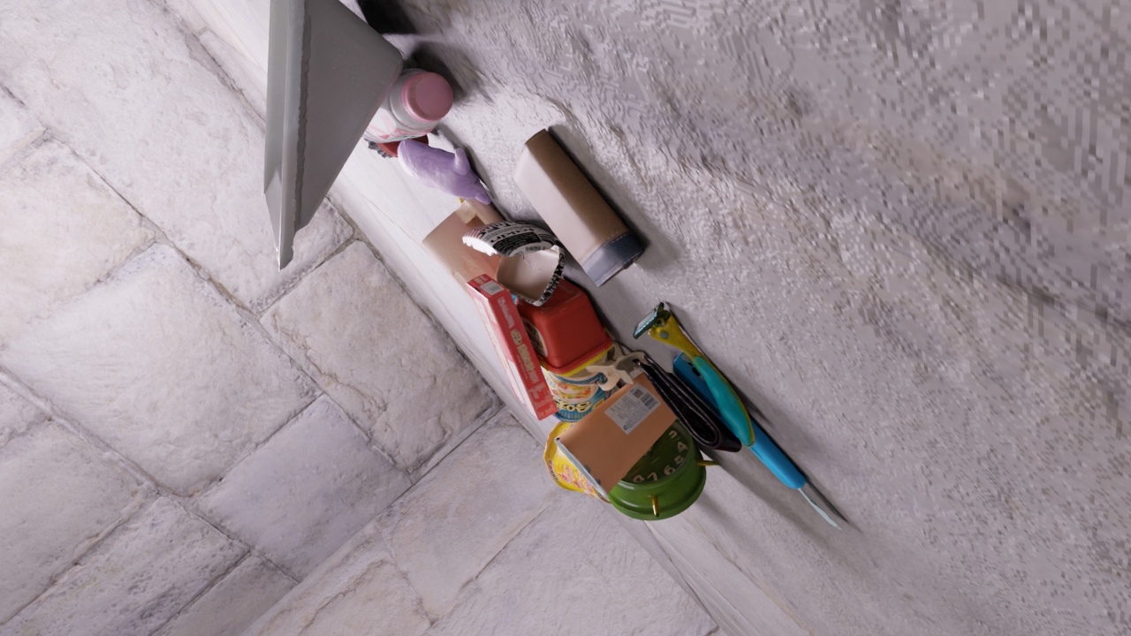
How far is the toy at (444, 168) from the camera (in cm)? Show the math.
Edge pixels: (399, 142), (490, 203)
Real size parallel to the image plane: about 11.6 cm
Apparent size = sqrt((490 - 399)^2 + (203 - 142)^2) = 110 px
Focal length: about 810 px
Depth = focal length * real size / apparent size = 810 * 11.6 / 110 = 85.4 cm
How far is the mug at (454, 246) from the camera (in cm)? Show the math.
Edge pixels: (445, 218), (496, 275)
Real size parallel to the image plane: about 8.9 cm
Apparent size = sqrt((496 - 445)^2 + (275 - 218)^2) = 76 px
Depth = focal length * real size / apparent size = 810 * 8.9 / 76 = 94.9 cm
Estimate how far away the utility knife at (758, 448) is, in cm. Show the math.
Edge pixels: (674, 358), (839, 527)
Real size parallel to the image plane: about 19.6 cm
Apparent size = sqrt((839 - 674)^2 + (527 - 358)^2) = 236 px
Depth = focal length * real size / apparent size = 810 * 19.6 / 236 = 67.3 cm
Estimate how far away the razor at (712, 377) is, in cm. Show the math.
Edge pixels: (638, 323), (754, 441)
Real size parallel to the image plane: about 13.1 cm
Apparent size = sqrt((754 - 638)^2 + (441 - 323)^2) = 165 px
Depth = focal length * real size / apparent size = 810 * 13.1 / 165 = 64.3 cm
